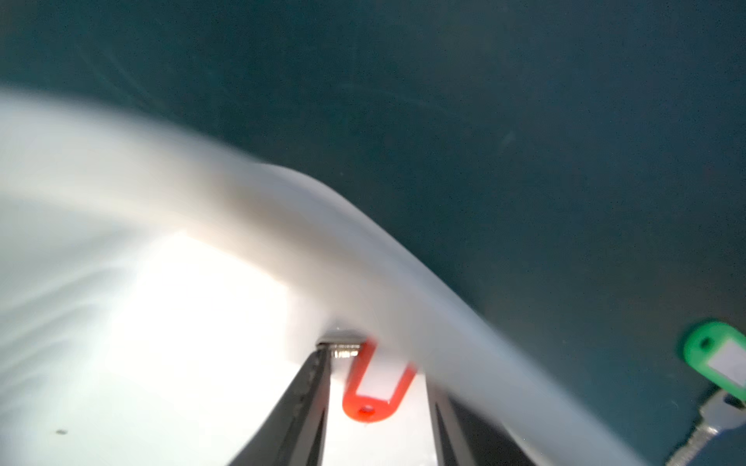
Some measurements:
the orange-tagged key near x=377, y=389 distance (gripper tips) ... 0.4 cm
